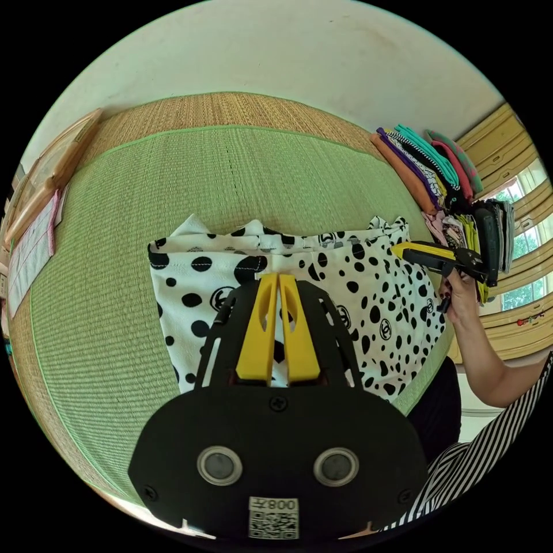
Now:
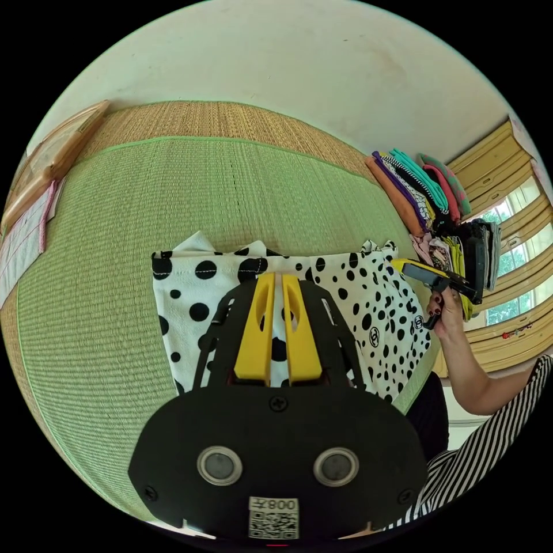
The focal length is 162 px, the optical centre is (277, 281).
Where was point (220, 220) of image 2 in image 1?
[217, 204]
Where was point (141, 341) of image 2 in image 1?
[146, 324]
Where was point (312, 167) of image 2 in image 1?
[312, 146]
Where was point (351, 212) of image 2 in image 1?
[356, 188]
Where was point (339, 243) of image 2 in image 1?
[343, 220]
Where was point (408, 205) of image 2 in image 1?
[418, 181]
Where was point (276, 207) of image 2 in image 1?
[274, 186]
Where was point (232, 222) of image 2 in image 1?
[230, 205]
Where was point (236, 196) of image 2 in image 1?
[233, 179]
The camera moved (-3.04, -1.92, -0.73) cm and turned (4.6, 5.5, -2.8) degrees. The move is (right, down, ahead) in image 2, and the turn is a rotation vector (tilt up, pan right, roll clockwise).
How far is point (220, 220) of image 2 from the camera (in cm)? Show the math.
Same point in image 1: (217, 204)
Lens distortion: too large to triangulate
Depth: about 33.8 cm
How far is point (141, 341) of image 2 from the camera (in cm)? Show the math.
Same point in image 1: (146, 324)
Lens distortion: too large to triangulate
Depth: about 21.7 cm
